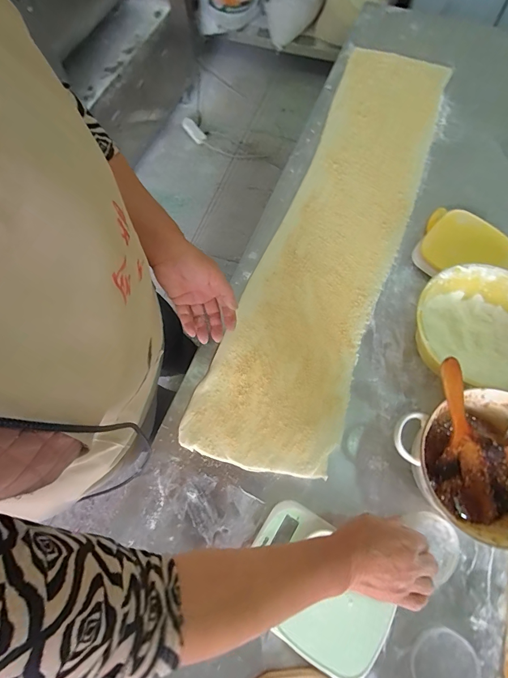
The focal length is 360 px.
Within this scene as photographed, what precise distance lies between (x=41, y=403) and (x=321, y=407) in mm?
434

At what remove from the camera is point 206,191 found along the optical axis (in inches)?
69.10

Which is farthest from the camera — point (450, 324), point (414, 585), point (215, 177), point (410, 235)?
point (215, 177)

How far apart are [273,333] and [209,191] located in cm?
135.7

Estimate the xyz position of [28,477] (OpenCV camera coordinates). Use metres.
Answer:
(-0.131, 0.080, 0.215)

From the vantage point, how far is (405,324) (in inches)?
24.70

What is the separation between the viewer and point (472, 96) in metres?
0.83

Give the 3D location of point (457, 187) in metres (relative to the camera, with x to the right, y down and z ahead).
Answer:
(0.427, -0.315, 0.737)

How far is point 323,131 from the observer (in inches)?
31.54

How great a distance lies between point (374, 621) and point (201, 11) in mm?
2563

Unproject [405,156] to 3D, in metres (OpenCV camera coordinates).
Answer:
(0.332, -0.397, 0.774)

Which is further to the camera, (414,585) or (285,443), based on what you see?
(285,443)

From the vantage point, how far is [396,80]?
859 mm

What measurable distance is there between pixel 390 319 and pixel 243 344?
267 mm

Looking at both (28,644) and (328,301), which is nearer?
(28,644)

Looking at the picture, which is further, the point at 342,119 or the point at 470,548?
the point at 342,119

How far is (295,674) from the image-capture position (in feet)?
1.47

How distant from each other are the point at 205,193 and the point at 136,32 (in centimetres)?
69.6

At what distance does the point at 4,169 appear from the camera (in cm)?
17.7

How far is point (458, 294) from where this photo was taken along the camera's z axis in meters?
0.61

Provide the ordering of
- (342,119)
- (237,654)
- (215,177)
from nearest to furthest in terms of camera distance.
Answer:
(237,654) → (342,119) → (215,177)

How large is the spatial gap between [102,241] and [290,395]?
40.3cm

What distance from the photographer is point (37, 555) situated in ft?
0.71
